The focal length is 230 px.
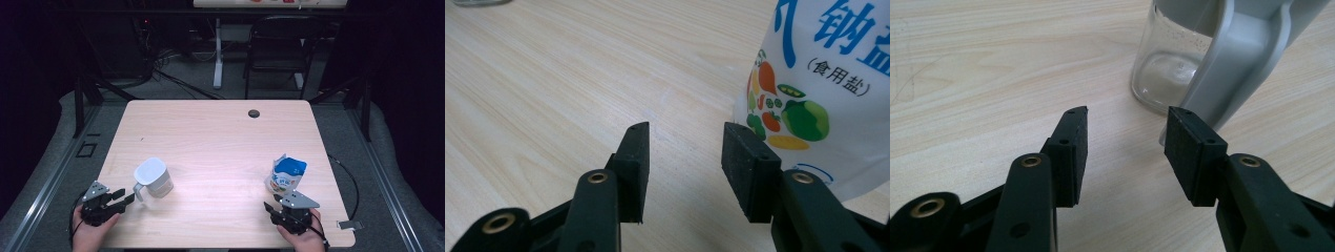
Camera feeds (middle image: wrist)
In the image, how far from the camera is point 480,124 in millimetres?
173

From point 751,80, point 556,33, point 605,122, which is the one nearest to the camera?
point 751,80

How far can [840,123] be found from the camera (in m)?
0.083

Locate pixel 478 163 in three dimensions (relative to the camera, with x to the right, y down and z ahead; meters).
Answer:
(-0.129, 0.026, 0.154)

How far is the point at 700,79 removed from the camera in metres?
0.211

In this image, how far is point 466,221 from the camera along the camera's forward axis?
0.133 metres

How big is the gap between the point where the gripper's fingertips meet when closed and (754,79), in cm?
4.6

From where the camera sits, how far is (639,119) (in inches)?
7.11

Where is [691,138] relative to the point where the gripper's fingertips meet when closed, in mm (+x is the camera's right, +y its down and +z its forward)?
(9, 4, 60)

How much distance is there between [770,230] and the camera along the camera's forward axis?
136 millimetres

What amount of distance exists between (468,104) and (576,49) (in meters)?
0.103

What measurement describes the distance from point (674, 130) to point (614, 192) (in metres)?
0.115

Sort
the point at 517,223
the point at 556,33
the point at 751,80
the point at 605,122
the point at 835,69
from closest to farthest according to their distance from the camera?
1. the point at 517,223
2. the point at 835,69
3. the point at 751,80
4. the point at 605,122
5. the point at 556,33

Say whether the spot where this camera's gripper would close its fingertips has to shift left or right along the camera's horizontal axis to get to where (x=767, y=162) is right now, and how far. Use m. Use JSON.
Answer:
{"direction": "right", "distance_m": 0.023}

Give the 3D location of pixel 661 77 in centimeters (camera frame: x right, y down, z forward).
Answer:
(-0.5, -4.5, 21.0)

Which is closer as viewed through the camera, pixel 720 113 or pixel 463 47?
pixel 720 113

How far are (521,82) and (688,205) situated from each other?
0.583ft

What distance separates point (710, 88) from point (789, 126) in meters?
0.110

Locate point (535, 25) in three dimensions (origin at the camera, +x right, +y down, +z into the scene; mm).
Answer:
(-147, -112, 253)

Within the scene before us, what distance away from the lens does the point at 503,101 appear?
0.187 meters

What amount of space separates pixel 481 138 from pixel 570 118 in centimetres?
6.3

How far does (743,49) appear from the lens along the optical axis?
0.791 ft

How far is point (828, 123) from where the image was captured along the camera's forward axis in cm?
8.6

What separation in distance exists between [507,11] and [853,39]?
0.335 m

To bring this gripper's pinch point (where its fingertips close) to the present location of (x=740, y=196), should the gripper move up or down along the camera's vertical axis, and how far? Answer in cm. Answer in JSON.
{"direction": "down", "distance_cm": 1.9}

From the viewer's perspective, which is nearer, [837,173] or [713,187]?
[837,173]

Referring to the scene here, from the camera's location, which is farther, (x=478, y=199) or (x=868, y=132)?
(x=478, y=199)
